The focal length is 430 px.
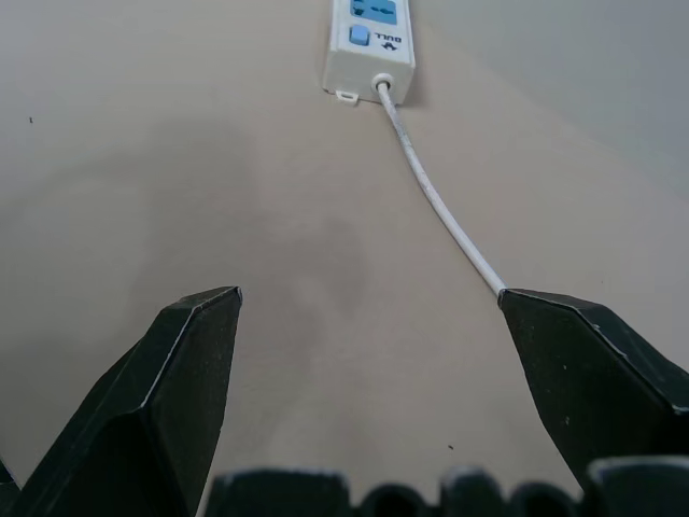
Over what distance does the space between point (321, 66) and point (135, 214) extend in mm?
200

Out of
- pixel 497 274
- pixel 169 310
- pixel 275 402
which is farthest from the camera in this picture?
pixel 497 274

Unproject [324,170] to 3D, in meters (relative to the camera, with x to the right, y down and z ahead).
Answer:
(-0.009, -0.058, 0.283)

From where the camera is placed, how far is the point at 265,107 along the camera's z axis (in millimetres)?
302

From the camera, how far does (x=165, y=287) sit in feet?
0.69

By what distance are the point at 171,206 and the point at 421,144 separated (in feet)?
0.60

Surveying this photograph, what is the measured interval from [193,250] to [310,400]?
0.10 m

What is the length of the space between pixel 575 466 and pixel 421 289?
0.17 meters

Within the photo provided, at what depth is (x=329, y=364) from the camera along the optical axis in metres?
0.21

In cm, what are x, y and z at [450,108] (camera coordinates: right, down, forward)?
(9.3, -12.5, 35.2)

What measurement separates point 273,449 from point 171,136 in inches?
7.74

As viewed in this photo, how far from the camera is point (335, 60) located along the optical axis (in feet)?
0.97

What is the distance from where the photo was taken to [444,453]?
7.63 inches

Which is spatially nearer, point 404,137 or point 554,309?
point 554,309

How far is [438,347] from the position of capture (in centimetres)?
22.9

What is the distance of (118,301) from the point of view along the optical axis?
0.662 feet

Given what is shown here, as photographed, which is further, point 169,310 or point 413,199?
point 413,199

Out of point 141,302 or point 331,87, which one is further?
point 331,87

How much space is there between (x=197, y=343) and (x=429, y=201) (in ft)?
0.78

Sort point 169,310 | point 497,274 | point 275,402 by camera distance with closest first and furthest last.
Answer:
point 169,310 → point 275,402 → point 497,274

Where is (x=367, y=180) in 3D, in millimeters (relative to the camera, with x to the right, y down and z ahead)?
(20, -53, 287)

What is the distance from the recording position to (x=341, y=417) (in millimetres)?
196

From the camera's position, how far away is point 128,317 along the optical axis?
19.9cm
